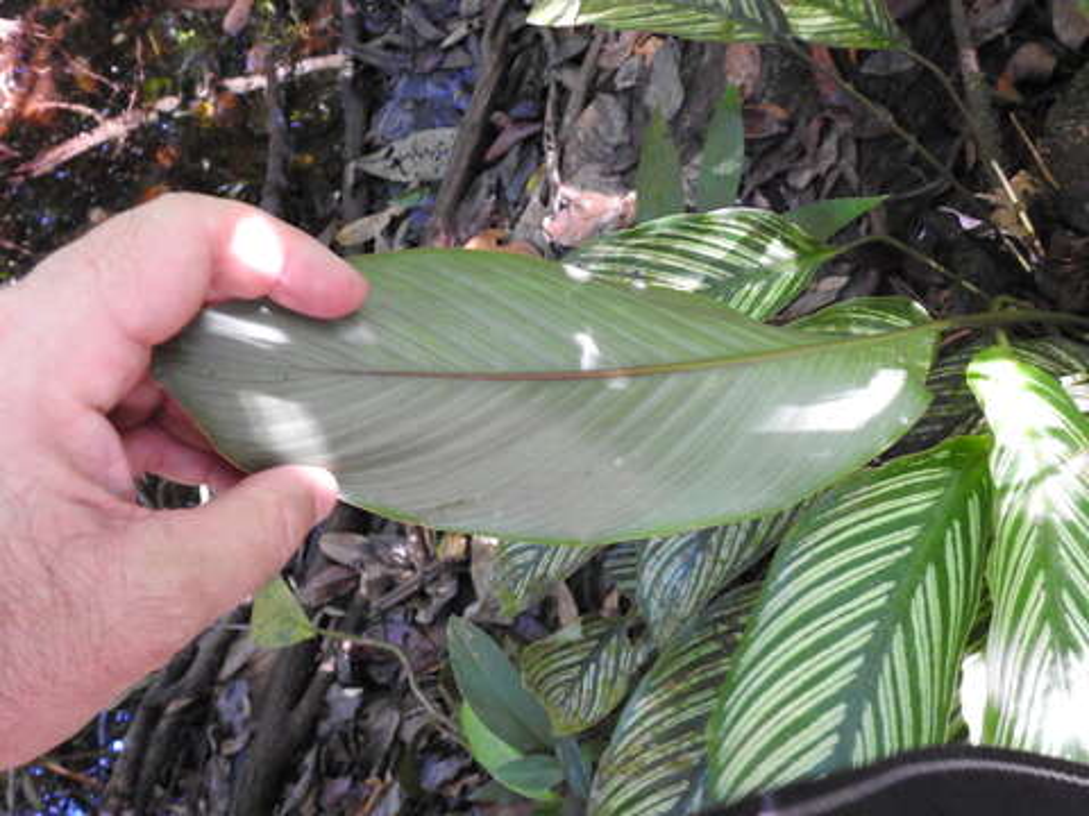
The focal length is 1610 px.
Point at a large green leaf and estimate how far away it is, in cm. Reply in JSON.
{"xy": [545, 400], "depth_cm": 38.6}
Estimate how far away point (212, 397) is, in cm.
36.9
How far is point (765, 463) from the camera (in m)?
0.383
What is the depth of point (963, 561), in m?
0.393
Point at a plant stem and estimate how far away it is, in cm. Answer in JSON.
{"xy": [879, 116], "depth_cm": 53.4}
